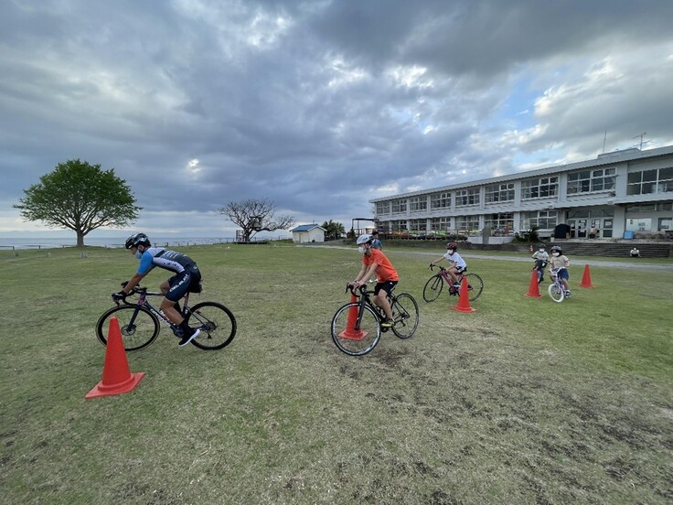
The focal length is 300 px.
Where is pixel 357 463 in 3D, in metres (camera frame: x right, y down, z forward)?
(0.17, 1.66, 2.36)

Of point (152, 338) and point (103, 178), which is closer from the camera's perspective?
point (152, 338)

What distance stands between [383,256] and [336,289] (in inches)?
211

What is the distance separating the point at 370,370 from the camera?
156 inches

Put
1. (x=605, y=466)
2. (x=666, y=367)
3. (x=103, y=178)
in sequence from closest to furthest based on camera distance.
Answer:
(x=605, y=466) → (x=666, y=367) → (x=103, y=178)

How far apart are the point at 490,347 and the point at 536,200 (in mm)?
35226

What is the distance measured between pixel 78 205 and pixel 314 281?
40.7m

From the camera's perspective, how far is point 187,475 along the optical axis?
7.39ft

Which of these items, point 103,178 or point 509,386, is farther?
point 103,178

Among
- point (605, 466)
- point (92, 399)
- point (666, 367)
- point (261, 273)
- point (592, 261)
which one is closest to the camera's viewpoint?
point (605, 466)

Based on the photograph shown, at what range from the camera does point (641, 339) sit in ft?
16.6

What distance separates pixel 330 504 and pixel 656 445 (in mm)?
2858

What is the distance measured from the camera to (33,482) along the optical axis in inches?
86.4

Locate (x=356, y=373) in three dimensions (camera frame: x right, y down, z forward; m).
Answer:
(0.25, 1.56, 3.86)

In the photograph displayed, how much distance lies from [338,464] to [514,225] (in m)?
39.9

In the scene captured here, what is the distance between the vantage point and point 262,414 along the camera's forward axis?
3.00 meters

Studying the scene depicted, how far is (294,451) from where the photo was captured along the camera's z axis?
98.2 inches

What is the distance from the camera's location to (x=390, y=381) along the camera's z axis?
3648mm

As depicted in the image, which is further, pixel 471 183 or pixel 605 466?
pixel 471 183

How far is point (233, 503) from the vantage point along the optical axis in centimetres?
201

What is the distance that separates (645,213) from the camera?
25.7 meters

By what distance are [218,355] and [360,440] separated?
8.81ft

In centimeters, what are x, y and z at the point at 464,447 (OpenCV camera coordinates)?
(109, 165, 253)
